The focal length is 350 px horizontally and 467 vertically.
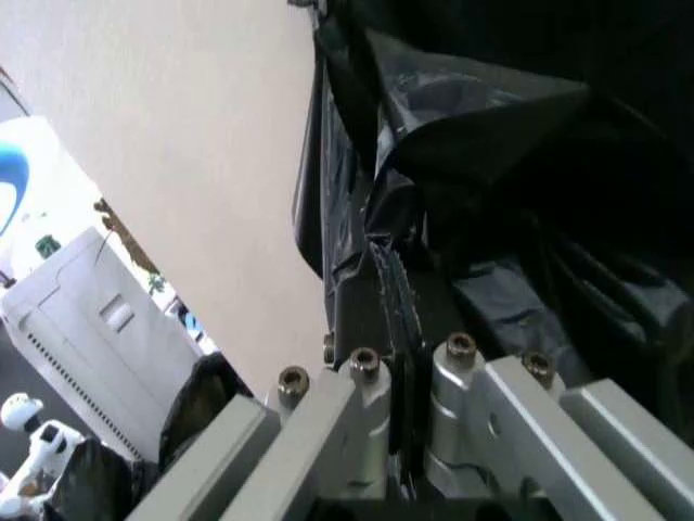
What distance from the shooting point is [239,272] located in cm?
51.3

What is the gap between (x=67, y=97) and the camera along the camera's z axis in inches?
19.87

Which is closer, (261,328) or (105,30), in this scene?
(105,30)

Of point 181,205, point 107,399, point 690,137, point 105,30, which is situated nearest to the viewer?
point 690,137

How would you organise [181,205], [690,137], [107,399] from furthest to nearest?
[107,399], [181,205], [690,137]

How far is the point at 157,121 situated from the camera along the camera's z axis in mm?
429

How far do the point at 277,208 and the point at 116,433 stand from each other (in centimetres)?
100.4

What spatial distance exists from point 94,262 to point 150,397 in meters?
0.375

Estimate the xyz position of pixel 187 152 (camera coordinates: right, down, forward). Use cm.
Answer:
(-19.4, -10.3, 43.2)

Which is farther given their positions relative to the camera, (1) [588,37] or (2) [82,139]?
(2) [82,139]

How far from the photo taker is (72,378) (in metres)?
1.027

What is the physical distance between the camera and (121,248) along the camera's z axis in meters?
1.182

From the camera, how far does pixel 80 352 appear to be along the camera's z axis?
1052mm

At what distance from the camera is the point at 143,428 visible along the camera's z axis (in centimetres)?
110.4

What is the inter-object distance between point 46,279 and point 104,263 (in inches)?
6.02

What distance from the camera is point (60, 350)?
3.356 feet

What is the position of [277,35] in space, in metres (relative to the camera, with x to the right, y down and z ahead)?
(-0.056, -0.143, 0.292)

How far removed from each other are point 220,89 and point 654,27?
1.097 feet

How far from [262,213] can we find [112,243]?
101.2 centimetres

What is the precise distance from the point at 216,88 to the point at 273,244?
0.148 m

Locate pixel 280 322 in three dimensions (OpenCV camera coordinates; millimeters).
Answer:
(-95, 66, 525)

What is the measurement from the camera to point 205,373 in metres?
1.102

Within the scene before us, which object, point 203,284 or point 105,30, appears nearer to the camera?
point 105,30
